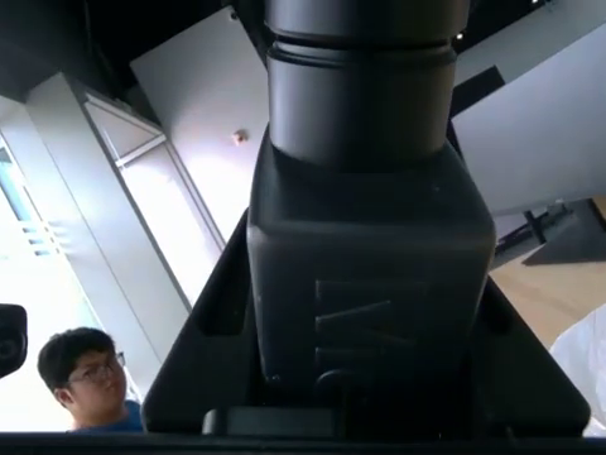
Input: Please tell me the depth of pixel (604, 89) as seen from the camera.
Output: I'd say 26.1 in.
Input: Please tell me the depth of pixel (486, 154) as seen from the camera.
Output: I'd say 39.9 in.
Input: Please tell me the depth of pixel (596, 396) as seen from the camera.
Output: I'd say 15.0 in.
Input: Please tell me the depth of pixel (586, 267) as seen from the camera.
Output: I'd say 29.1 in.
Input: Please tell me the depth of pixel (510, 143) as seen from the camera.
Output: I'd say 36.1 in.
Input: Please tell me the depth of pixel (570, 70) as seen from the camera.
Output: I'd say 28.0 in.
